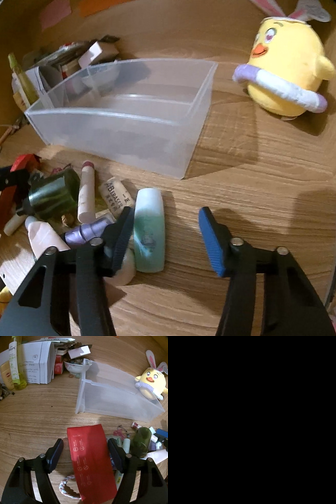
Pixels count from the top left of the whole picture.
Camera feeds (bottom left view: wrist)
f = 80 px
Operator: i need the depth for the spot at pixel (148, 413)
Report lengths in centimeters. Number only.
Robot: 16.2
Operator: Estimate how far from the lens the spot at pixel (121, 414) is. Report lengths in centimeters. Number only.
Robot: 17.5
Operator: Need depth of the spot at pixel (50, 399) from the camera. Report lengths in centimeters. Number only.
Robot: 17.4
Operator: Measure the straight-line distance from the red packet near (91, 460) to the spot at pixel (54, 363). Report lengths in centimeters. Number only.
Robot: 26.6
